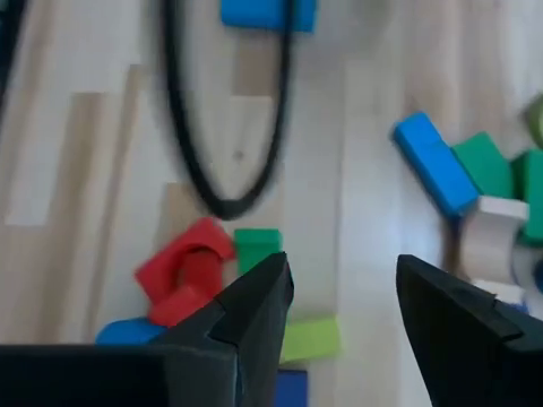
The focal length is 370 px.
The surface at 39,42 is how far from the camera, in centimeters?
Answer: ~33.2 cm.
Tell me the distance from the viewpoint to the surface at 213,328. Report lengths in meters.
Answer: ~0.063 m.
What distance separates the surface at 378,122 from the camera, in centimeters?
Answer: ~27.3 cm.
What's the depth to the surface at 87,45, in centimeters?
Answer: ~32.4 cm.
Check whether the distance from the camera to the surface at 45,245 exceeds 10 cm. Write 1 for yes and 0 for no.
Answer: 1
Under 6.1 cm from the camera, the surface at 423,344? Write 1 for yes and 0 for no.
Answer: 0
